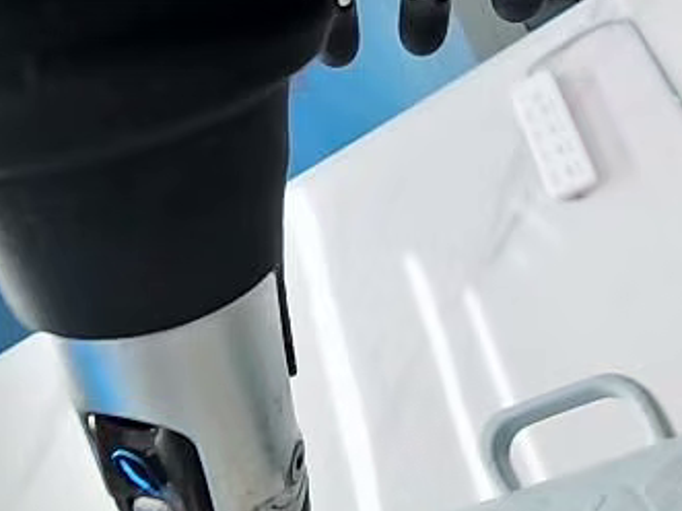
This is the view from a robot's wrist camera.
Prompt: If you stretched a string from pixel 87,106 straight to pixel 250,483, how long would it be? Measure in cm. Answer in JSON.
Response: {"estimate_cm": 5.1}

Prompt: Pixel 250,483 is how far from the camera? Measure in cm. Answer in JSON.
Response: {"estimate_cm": 7.8}

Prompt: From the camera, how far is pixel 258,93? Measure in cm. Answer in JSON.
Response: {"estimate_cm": 5.5}

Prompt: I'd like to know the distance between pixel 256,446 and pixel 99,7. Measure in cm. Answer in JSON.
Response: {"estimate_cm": 5.2}

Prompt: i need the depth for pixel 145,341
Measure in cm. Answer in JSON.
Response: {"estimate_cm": 6.2}

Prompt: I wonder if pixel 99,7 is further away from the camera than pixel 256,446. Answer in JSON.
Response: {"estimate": false}

